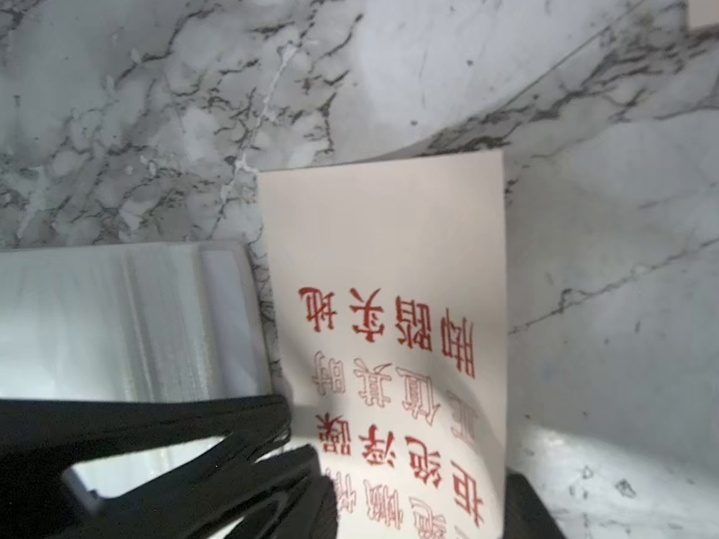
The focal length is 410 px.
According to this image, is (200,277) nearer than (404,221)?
No

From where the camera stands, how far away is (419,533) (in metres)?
0.135

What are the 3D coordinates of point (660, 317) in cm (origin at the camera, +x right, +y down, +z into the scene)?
(6.9, 1.0, 8.5)

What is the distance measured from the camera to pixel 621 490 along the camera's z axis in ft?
0.318

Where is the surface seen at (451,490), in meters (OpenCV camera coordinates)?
(0.029, 0.063, 0.124)

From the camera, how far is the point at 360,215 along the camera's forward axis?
0.125 m

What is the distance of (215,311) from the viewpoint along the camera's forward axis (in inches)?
6.42

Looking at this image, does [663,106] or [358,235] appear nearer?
[663,106]

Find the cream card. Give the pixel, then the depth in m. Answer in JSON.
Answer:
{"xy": [393, 232], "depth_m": 0.120}

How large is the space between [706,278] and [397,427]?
93mm

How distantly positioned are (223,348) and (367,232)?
0.248 feet

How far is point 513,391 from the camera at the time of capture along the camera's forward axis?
10.8 cm

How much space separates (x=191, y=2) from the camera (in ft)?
0.479

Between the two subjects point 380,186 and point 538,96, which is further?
point 380,186

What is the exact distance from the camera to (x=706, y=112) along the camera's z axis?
0.074 m

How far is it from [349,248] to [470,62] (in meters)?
0.059

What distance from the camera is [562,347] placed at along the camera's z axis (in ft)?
0.325

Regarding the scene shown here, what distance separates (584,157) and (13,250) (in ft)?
0.919
